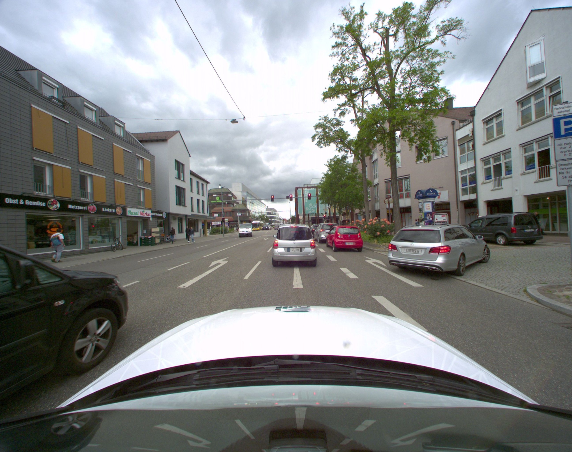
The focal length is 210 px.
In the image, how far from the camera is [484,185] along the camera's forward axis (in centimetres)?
1940

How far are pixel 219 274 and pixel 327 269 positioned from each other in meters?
3.53

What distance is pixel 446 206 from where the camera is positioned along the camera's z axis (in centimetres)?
2706

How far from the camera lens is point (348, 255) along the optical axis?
1033 cm

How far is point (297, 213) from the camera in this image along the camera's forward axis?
65.6m

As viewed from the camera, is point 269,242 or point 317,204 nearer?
point 269,242

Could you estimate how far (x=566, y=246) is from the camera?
35.0 ft

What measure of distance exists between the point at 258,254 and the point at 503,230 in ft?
45.9

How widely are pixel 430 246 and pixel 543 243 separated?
39.3ft

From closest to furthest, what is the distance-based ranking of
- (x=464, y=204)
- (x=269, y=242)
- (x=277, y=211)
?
(x=269, y=242) < (x=464, y=204) < (x=277, y=211)

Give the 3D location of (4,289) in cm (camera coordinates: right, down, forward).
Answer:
(-220, 49, 165)

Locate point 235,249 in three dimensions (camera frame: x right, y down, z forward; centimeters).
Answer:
(-355, 157, 1390)

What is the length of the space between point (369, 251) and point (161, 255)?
39.3 feet

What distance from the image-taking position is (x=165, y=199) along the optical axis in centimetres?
2426

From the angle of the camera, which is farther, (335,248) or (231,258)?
(335,248)

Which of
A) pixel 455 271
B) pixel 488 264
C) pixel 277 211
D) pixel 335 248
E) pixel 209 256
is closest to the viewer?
pixel 455 271

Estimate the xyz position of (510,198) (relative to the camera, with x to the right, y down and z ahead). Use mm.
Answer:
(19839, -2286, 19274)

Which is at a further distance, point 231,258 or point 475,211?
point 475,211

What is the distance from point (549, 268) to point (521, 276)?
194 centimetres

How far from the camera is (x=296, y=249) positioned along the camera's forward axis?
7.72 meters

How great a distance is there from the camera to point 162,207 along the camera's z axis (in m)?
24.3

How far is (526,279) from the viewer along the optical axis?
5605 mm

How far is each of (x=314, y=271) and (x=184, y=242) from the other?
806 inches
